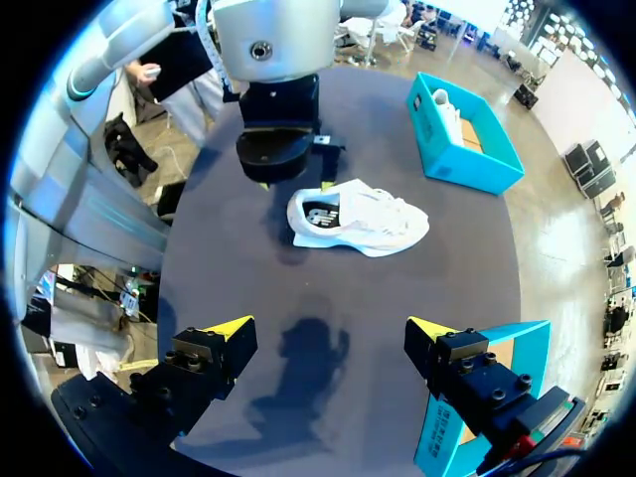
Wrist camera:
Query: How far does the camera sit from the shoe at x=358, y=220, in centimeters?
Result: About 33.3 centimeters.
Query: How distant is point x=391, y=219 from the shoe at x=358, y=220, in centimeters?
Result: Estimated: 7.6 centimeters.
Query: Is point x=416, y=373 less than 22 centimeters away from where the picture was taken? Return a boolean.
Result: false
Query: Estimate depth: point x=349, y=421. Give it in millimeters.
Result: Its depth is about 322 millimeters.
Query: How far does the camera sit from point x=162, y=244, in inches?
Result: Maybe 25.7 inches.
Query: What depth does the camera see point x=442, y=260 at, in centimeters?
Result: 43.7 centimeters from the camera.
